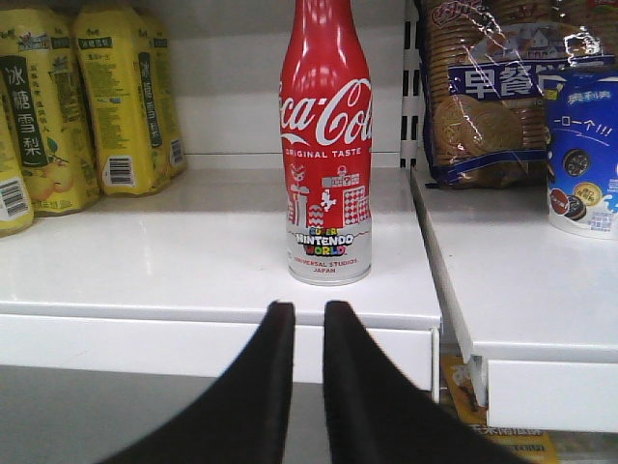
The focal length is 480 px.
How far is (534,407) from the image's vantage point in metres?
0.206

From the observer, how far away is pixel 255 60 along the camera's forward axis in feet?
1.786

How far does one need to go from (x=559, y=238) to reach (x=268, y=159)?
34.6cm

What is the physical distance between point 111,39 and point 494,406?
0.422 meters

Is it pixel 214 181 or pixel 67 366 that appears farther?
pixel 214 181

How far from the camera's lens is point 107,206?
45.6 cm

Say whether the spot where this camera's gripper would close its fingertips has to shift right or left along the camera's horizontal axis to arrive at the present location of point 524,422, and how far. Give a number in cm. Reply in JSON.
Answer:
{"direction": "right", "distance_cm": 9.4}

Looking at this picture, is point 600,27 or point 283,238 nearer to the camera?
point 283,238

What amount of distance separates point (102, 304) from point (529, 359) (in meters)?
0.220

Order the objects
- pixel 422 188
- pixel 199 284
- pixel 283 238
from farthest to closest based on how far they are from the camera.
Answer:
pixel 422 188, pixel 283 238, pixel 199 284

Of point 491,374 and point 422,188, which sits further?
point 422,188

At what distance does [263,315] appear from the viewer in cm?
25.4

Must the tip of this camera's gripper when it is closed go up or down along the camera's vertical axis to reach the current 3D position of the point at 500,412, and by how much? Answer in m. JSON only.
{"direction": "down", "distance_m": 0.056}

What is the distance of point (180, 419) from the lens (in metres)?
0.070

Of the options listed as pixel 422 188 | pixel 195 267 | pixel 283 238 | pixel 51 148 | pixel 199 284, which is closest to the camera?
pixel 199 284

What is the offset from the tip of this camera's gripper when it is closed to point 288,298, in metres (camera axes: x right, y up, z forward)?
(-0.011, -0.016, 0.145)

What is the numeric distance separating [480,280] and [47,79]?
0.371m

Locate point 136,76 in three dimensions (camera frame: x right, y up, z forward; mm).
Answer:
(-163, 132, 455)

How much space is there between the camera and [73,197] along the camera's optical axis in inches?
16.93

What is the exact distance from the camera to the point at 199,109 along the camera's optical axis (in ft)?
1.874

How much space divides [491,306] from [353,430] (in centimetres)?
20.0

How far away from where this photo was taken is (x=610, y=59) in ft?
1.352

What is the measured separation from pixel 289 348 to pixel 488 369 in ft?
0.481

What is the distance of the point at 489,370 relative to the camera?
0.209m

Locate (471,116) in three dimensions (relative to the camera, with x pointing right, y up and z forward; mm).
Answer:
(147, 89, 432)

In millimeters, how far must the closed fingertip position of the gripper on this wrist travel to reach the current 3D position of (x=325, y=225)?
147

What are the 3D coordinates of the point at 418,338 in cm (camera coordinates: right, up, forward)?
(5.6, -6.3, 24.4)
